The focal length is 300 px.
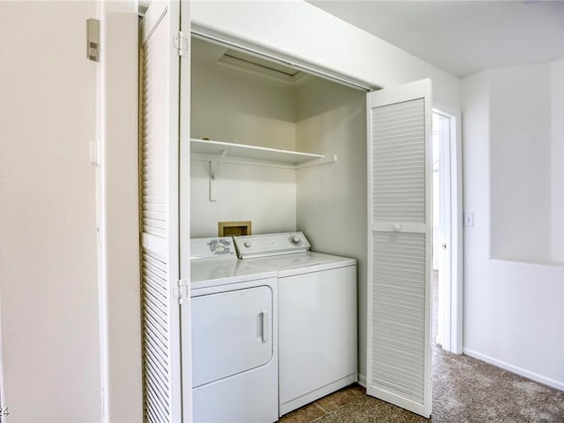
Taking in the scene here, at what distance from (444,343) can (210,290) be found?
249 cm

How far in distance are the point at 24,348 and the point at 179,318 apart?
0.73 metres

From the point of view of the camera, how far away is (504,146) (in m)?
2.70

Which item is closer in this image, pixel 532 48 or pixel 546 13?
pixel 546 13

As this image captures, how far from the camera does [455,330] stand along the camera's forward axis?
282 cm

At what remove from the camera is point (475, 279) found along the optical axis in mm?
2777

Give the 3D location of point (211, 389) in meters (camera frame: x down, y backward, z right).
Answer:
(0.95, -1.59, -0.38)

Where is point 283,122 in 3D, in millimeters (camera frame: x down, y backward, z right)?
(-868, -2925, 7)

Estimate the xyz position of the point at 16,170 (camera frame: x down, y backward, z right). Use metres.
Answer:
(-0.16, -1.13, -1.04)

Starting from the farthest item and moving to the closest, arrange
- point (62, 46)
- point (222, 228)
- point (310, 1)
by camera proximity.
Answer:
point (222, 228)
point (310, 1)
point (62, 46)

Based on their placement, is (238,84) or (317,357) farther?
(238,84)

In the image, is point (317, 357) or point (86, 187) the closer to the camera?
point (86, 187)

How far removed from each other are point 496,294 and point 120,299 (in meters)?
2.91

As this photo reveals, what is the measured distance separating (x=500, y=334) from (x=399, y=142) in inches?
75.7

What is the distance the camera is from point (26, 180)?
1.14 metres

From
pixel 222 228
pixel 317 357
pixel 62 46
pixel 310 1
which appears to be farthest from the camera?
pixel 222 228

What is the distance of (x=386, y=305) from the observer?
83.2 inches

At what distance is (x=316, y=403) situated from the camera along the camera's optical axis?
2066 millimetres

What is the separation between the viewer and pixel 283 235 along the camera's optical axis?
8.60 ft

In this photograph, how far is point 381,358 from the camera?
2125 mm

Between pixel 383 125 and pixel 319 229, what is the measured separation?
1025 mm

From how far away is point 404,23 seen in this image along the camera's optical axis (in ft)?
6.41

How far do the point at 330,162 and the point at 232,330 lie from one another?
62.3 inches
